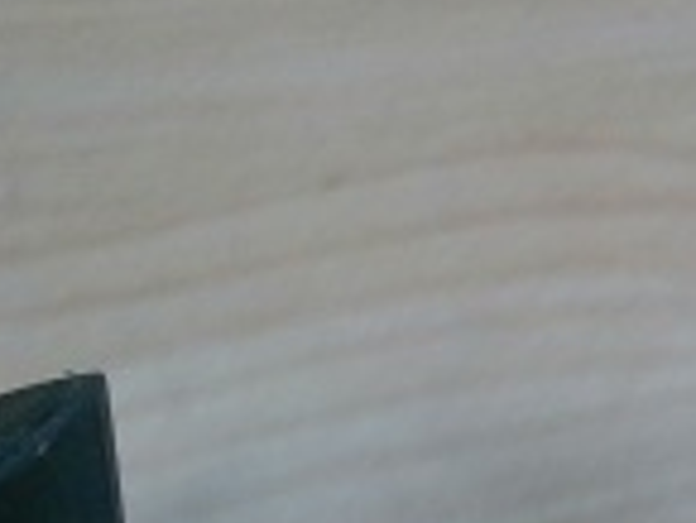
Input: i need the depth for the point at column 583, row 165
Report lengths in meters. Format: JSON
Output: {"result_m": 0.168}
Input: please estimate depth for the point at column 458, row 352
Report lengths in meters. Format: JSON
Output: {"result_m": 0.144}
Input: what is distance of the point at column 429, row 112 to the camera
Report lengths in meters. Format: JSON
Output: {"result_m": 0.176}
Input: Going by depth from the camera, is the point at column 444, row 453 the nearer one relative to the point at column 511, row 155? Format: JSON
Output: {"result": true}
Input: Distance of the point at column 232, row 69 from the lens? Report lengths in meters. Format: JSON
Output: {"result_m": 0.184}
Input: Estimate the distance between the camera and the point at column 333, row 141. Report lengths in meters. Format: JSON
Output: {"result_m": 0.172}
